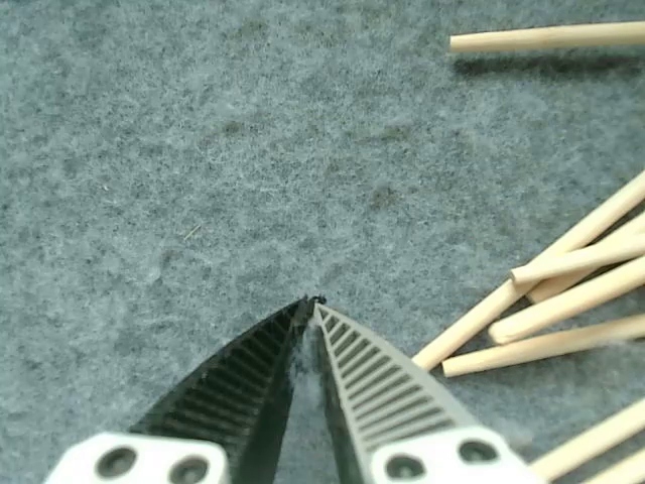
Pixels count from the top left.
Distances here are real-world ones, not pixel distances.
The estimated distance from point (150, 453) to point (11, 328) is ten centimetres.
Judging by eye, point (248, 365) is ten centimetres from the camera.
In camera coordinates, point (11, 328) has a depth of fourteen centimetres.
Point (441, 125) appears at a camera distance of thirteen centimetres.
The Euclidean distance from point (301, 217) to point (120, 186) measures six centimetres.
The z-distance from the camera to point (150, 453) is seven centimetres.
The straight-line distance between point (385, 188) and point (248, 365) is six centimetres.
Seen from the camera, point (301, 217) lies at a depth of thirteen centimetres.
